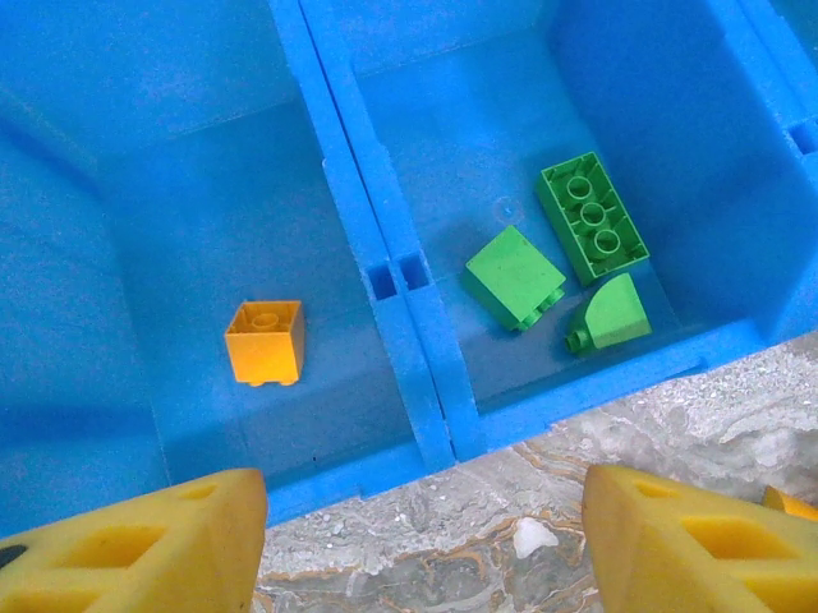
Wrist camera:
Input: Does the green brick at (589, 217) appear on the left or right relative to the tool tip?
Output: right
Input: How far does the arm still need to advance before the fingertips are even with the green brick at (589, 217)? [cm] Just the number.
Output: 19.6
